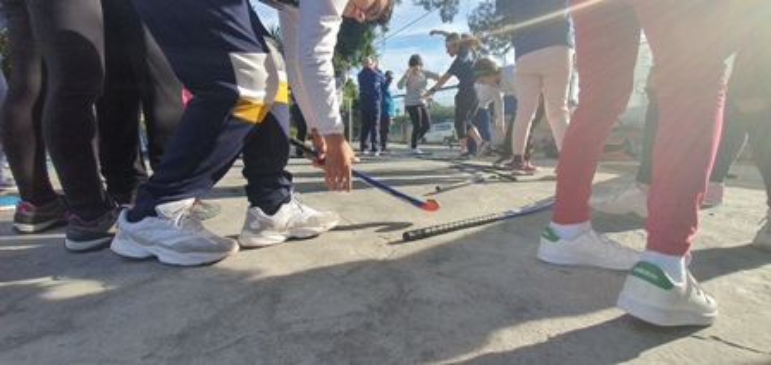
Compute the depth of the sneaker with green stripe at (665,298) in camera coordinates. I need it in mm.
976 millimetres.
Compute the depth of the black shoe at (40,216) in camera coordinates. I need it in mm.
1621 millimetres.
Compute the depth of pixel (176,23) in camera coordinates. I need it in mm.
1258 millimetres.
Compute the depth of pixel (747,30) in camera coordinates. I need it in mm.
1641 millimetres.
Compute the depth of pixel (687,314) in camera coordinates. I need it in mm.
984 millimetres.
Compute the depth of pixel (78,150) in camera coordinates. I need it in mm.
1416 millimetres.
